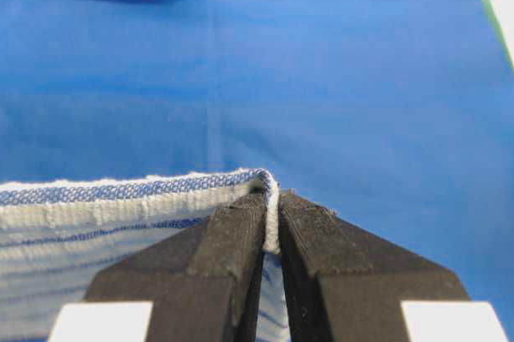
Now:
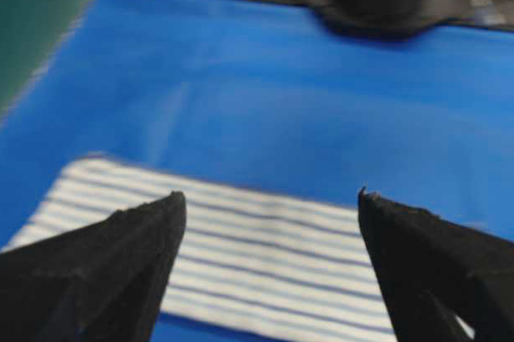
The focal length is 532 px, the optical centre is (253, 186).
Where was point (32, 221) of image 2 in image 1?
out of view
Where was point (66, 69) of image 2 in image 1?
out of view
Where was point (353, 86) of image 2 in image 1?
[69, 88]
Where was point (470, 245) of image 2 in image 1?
on the gripper
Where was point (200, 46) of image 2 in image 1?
out of view
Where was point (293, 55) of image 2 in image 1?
out of view
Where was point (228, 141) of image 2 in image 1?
out of view
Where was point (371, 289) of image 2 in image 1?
out of view
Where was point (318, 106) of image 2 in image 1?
[9, 140]
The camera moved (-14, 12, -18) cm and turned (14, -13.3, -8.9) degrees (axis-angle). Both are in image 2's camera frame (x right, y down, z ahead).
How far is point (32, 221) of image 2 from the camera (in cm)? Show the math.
In image 1: out of view, so can't triangulate
Estimated depth ≈ 43.1 cm
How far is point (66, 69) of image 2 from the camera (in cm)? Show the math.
In image 1: out of view, so can't triangulate
Estimated depth ≈ 56.8 cm
